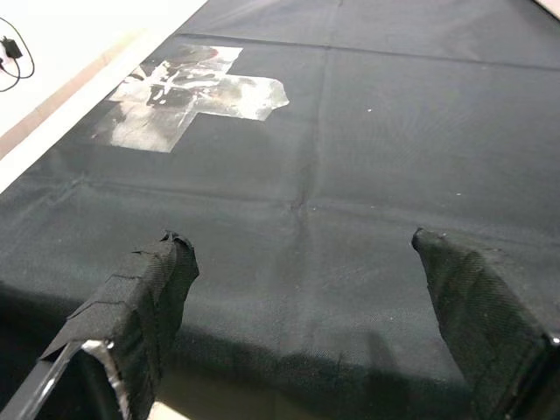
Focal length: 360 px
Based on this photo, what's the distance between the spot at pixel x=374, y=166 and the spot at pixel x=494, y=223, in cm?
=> 7.5
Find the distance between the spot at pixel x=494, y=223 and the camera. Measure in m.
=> 0.190
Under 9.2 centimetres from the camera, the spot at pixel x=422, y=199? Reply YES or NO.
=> NO
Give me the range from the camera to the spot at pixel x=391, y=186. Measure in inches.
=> 8.3
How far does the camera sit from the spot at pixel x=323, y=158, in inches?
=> 9.1
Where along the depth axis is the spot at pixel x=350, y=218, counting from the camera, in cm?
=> 19.5
